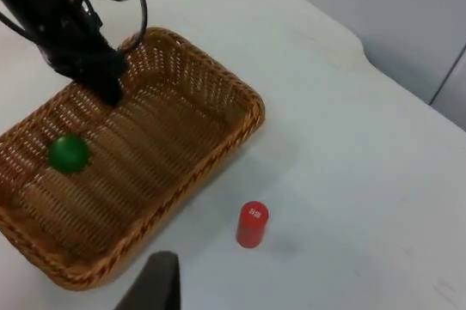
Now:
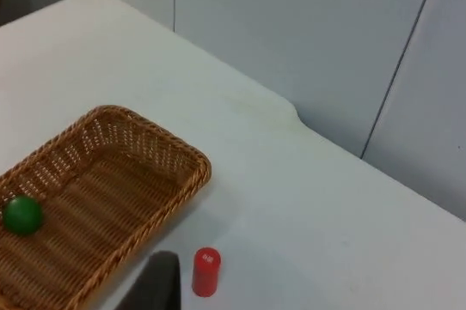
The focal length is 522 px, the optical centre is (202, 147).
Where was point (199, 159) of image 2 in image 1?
[252, 99]
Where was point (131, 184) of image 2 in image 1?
[177, 120]
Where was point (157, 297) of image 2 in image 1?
on the gripper
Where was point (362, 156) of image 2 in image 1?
[432, 102]
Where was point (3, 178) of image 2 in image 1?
[43, 109]
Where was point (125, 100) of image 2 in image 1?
[174, 21]
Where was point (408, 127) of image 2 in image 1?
out of view
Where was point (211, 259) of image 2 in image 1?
[258, 215]
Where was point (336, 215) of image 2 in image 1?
[397, 170]
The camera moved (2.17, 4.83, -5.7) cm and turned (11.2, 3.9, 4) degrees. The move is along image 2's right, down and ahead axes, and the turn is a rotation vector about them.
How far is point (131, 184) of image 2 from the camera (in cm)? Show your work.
Same point in image 1: (177, 120)
Lens distortion: small
Corrected for the turn = (177, 120) rotated by (-11.2, -3.9, -4) degrees = (142, 226)
Disparity in y = 226 - 184 = 42 px
Pixels from centre = 226 - 147 = 79 px
Depth = (focal length * move down - pixels from centre * move ahead) / disparity = (522 * 4.83 - 79 * (-5.7)) / 42 = (2521.26 - (-450.3)) / 42 = 2971.56 / 42 = 70.8 cm
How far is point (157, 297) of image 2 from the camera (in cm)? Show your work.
Same point in image 1: it moves with the camera, so can't triangulate
Depth by eye: about 9.2 cm
